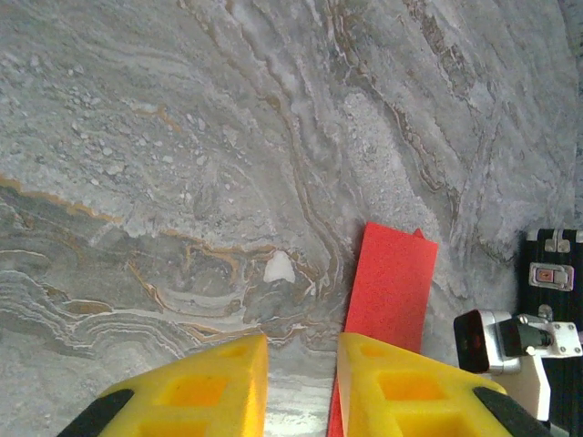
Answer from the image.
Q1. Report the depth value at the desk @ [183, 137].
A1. 6.4in.

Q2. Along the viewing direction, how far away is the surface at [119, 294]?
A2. 5.8in.

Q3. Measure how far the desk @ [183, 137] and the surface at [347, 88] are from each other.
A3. 4.7in.

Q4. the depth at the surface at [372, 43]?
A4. 9.8in.

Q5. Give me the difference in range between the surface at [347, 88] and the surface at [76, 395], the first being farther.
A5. 3.8in.

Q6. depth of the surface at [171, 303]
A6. 6.3in.

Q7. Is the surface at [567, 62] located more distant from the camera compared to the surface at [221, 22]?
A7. Yes.

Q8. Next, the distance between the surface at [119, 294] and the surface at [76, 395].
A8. 1.6in.

